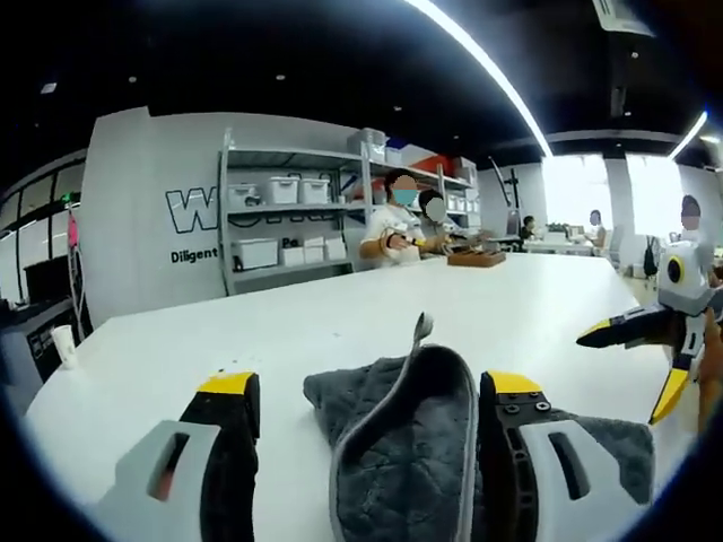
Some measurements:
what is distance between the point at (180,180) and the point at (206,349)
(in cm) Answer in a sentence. The point at (180,180) and the point at (206,349) sit about 239.1 centimeters from each other.
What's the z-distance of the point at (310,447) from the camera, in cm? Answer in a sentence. Measured from the camera, the point at (310,447) is 17.0 centimeters away.
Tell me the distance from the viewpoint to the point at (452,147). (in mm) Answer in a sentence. In this image, the depth of the point at (452,147) is roughly 4256 millimeters.
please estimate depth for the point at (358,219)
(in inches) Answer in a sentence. The depth of the point at (358,219) is 127.5 inches.
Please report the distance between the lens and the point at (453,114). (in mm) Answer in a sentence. Relative to the camera, the point at (453,114) sits at a depth of 2937 millimeters.
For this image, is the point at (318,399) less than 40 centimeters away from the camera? Yes.
